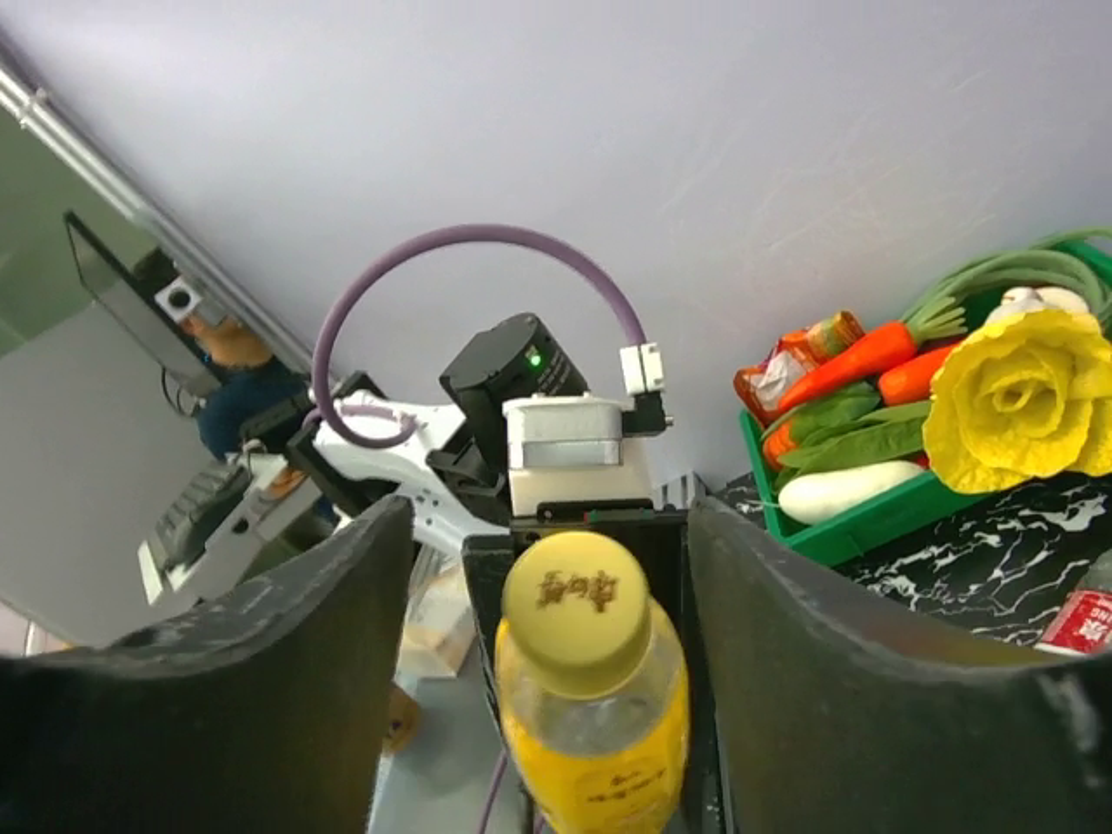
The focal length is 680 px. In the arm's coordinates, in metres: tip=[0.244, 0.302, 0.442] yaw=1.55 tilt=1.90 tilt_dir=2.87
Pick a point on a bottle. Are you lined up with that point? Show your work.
Bottle: pixel (588, 652)
Where the gripper would land if lowered vertically: (662, 634)
Gap right in the image ≈ -0.005 m
Gap up in the image ≈ -0.024 m
Image right, in the arm's axes = (cos(yaw), sin(yaw)) = (cos(1.55), sin(1.55)) = (0.021, 1.000)
Image up, in the arm's axes = (-sin(yaw), cos(yaw)) = (-1.000, 0.021)
Move = gap right * image right + gap up * image up = -0.005 * (0.021, 1.000) + (-0.024) * (-1.000, 0.021) = (0.024, -0.006) m
New position = tip + move = (0.244, 0.302) + (0.024, -0.006) = (0.268, 0.296) m
Distance to move = sqrt(0.024^2 + (-0.006)^2) = 0.025 m
Lined up (within 0.02 m)? 0.025 >= 0.02, so no
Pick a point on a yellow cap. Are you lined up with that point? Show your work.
Yellow cap: pixel (577, 615)
Where the gripper would land if lowered vertically: (662, 634)
Gap right in the image ≈ -0.005 m
Gap up in the image ≈ -0.019 m (measured in the arm's xy plane; from this camera angle, the point appears above the landing spot)
Image right, in the arm's axes = (cos(yaw), sin(yaw)) = (cos(1.55), sin(1.55)) = (0.021, 1.000)
Image up, in the arm's axes = (-sin(yaw), cos(yaw)) = (-1.000, 0.021)
Move = gap right * image right + gap up * image up = -0.005 * (0.021, 1.000) + (-0.019) * (-1.000, 0.021) = (0.019, -0.005) m
New position = tip + move = (0.244, 0.302) + (0.019, -0.005) = (0.263, 0.297) m
Distance to move = sqrt(0.019^2 + (-0.005)^2) = 0.01965 m
Lined up (within 0.02 m)? 0.01965 < 0.02, so yes
